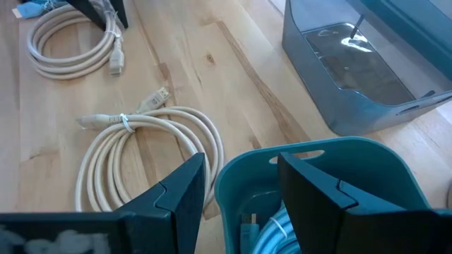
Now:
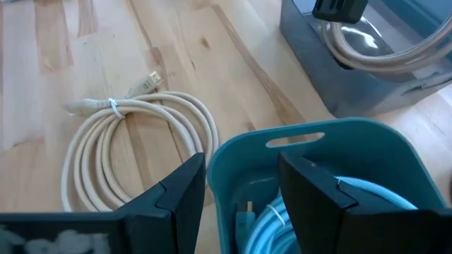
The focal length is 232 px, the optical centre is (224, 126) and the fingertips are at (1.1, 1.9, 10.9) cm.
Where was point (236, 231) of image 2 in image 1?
[241, 242]
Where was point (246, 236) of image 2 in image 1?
[251, 246]
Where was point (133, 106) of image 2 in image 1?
[143, 121]
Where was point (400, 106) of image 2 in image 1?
[398, 122]
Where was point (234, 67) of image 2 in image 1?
[238, 82]
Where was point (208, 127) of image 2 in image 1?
[214, 141]
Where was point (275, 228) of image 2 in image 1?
[277, 239]
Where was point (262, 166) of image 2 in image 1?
[265, 181]
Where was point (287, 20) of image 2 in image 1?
[288, 37]
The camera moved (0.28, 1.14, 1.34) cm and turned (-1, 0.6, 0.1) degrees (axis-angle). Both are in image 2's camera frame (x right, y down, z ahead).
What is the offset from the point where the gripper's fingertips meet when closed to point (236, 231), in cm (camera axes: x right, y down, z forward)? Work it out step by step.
Match in image 1: (241, 242)
Lens distortion: small
Without the rotation = (241, 242) rotated by (1, -0.6, -0.1) degrees = (239, 237)
Disparity in y = 237 - 231 = 6 px, too small to triangulate
Depth by eye: about 19.6 cm
Right of the camera = (x - centre x) * depth / focal length = (236 - 224) * 19.6 / 232 = 1.0 cm
Down from the camera = (y - centre y) * depth / focal length = (231 - 126) * 19.6 / 232 = 8.9 cm
From the fingertips = (right, down, depth) - fingertips = (1.0, 8.9, 19.6) - (1.1, 1.9, 10.9) = (-0.1, 7.0, 8.7) cm
Between the fingers? no
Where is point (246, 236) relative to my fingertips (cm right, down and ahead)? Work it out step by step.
Match in image 1: (251, 246)
Lens distortion: small
Without the rotation = (251, 246) rotated by (1, -0.6, -0.1) degrees = (249, 241)
Disparity in y = 241 - 236 = 5 px, too small to triangulate
Depth by eye: about 19.2 cm
Right of the camera = (x - centre x) * depth / focal length = (246 - 224) * 19.2 / 232 = 1.8 cm
Down from the camera = (y - centre y) * depth / focal length = (236 - 126) * 19.2 / 232 = 9.1 cm
From the fingertips = (right, down, depth) - fingertips = (1.8, 9.1, 19.2) - (1.1, 1.9, 10.9) = (0.7, 7.2, 8.3) cm
Between the fingers? no
